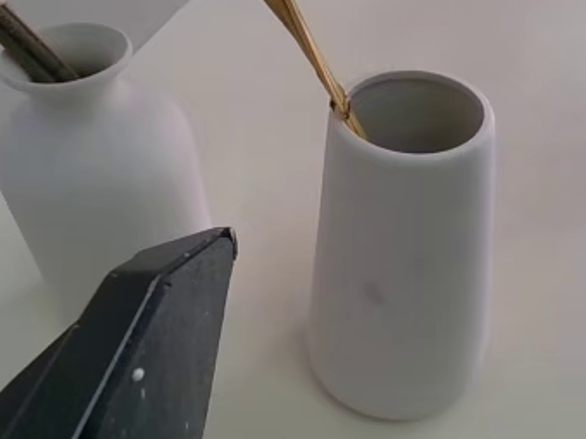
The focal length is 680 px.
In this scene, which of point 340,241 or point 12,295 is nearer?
point 340,241

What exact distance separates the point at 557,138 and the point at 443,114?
0.731 feet

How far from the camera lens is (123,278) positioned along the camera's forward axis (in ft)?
0.26

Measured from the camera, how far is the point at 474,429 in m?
0.28

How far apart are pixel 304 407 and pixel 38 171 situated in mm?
140

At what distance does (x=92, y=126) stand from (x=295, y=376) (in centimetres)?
13.3

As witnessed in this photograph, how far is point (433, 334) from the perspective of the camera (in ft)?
0.80

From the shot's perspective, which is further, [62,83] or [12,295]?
[12,295]

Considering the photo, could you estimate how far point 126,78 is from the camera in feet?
0.87

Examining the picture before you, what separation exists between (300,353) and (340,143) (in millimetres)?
125

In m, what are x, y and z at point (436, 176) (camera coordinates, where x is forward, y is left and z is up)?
(0.208, -0.045, 0.013)

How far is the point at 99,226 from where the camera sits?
0.27 m

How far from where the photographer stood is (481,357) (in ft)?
0.89

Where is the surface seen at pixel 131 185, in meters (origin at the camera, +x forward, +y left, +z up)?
(0.261, 0.058, 0.013)

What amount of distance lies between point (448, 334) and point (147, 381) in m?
0.19

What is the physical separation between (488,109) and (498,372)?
0.453ft

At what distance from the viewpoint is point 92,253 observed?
0.28 metres

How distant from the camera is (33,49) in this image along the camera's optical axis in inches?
9.85

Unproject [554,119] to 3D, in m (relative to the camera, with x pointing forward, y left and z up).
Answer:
(0.436, -0.175, 0.067)

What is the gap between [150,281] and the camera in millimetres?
77
